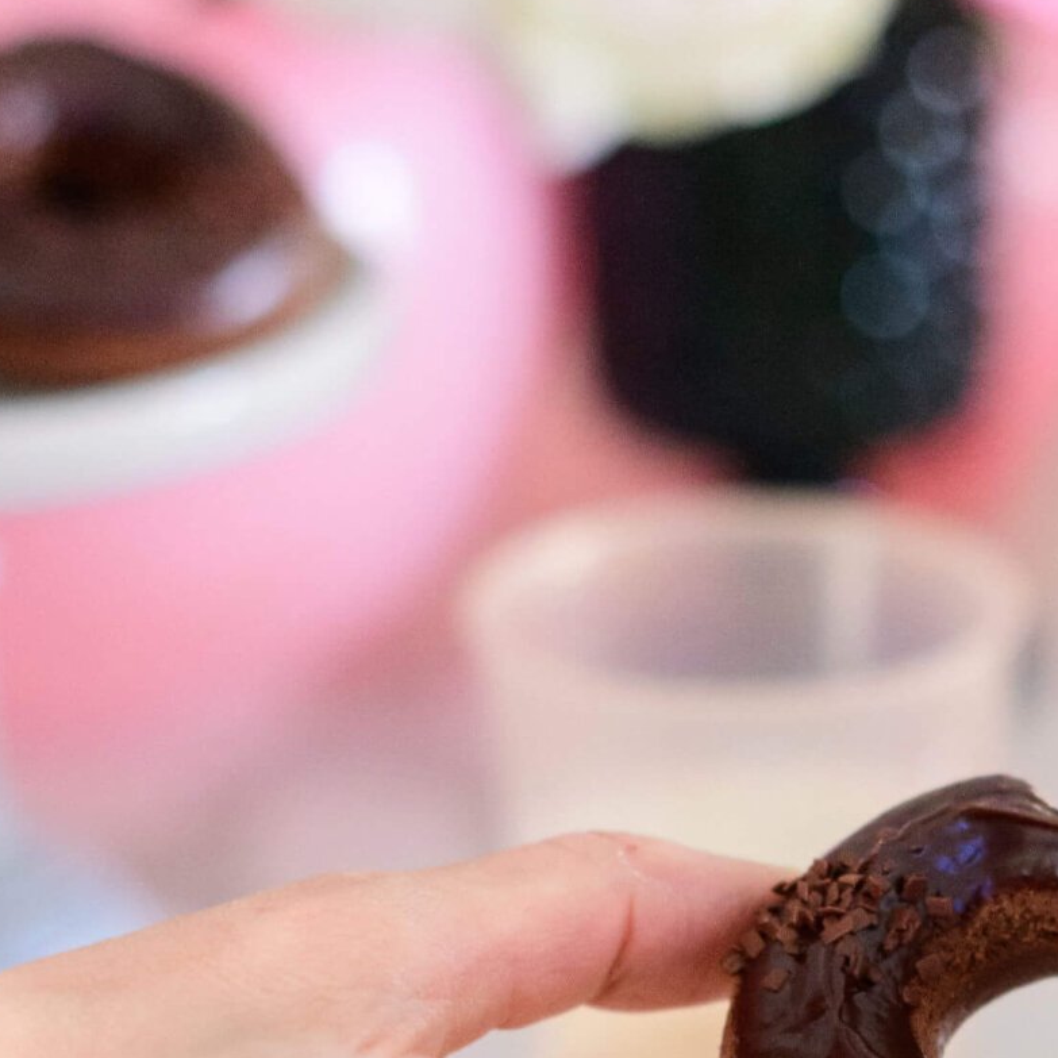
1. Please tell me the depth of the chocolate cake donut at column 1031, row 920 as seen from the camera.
21.8 inches
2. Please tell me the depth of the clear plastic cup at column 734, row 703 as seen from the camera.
30.8 inches
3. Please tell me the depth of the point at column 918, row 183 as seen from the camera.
37.1 inches
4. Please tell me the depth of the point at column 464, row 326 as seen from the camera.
36.4 inches
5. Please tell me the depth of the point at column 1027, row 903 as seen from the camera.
21.7 inches
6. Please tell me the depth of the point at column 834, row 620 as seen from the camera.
32.7 inches
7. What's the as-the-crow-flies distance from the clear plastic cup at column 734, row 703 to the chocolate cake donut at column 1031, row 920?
9.4 inches
